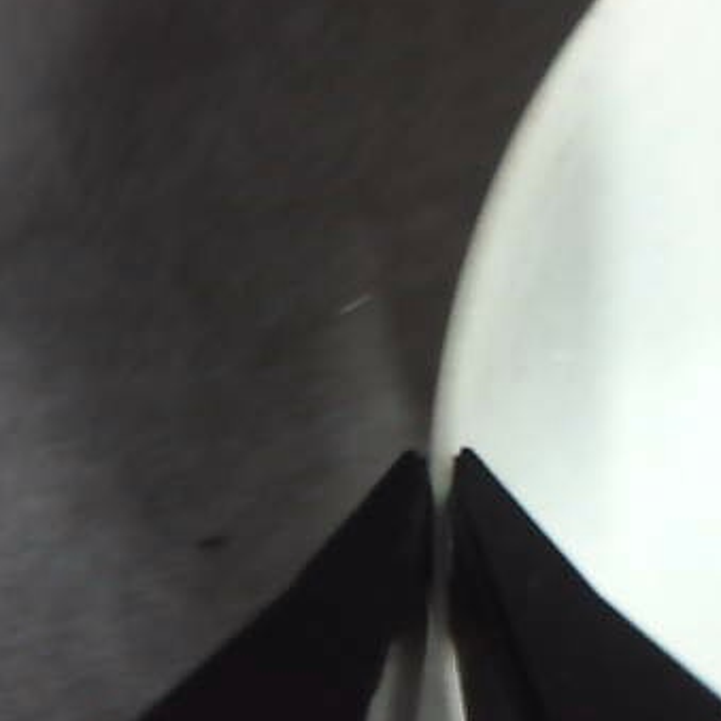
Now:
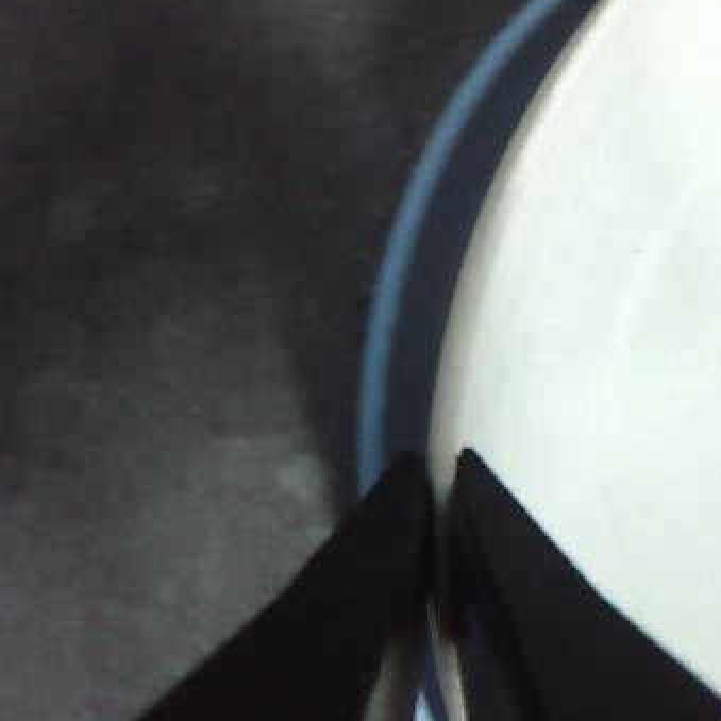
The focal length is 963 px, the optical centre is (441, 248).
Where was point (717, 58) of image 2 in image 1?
out of view
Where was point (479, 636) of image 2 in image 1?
on the gripper
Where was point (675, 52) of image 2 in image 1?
out of view
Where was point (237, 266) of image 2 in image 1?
out of view
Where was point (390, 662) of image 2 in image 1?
on the gripper
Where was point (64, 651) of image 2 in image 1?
out of view
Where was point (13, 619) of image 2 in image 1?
out of view
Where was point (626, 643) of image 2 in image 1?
on the gripper
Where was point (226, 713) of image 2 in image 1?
on the gripper
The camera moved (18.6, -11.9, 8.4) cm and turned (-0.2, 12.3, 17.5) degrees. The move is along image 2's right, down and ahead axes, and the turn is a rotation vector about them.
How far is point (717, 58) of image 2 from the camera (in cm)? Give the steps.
In image 1: out of view, so can't triangulate
Depth ≈ 14.0 cm
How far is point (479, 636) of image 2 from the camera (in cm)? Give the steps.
In image 1: it moves with the camera, so can't triangulate
Depth ≈ 9.4 cm
